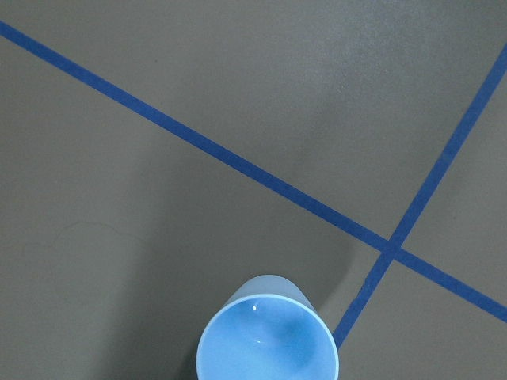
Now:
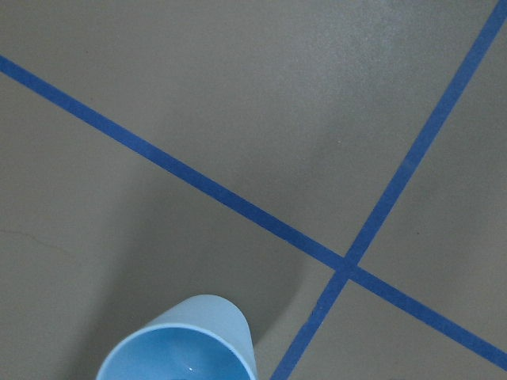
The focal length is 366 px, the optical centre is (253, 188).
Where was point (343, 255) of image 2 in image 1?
[388, 238]
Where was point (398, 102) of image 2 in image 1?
[436, 101]
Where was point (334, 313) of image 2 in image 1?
[380, 289]
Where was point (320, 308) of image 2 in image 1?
[368, 285]
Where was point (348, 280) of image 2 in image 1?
[393, 260]
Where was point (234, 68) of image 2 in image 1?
[288, 74]
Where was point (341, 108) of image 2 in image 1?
[384, 108]
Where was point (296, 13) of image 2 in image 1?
[343, 22]
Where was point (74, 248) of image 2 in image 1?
[148, 237]
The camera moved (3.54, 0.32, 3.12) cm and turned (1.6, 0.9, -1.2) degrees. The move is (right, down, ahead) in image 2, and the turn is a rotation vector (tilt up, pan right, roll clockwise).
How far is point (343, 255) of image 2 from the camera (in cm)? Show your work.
Match in image 1: (388, 238)
Lens distortion: small
Without the rotation = (388, 238) rotated by (-1.6, -0.9, 1.2) degrees = (381, 251)
Parallax in x = 381 - 343 = 38 px
Pixels from centre = 381 - 253 = 128 px
Depth = (focal length * move right - pixels from centre * move ahead) / parallax = (366 * 3.54 - 128 * 3.12) / 38 = (1295.64 - 399.36) / 38 = 896.28 / 38 = 23.6 cm
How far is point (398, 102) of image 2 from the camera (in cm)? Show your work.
Match in image 1: (436, 101)
Lens distortion: small
Without the rotation = (436, 101) rotated by (-1.6, -0.9, 1.2) degrees = (429, 116)
Parallax in x = 429 - 398 = 31 px
Pixels from centre = 429 - 253 = 176 px
Depth = (focal length * move right - pixels from centre * move ahead) / parallax = (366 * 3.54 - 176 * 3.12) / 31 = (1295.64 - 549.12) / 31 = 746.52 / 31 = 24.1 cm
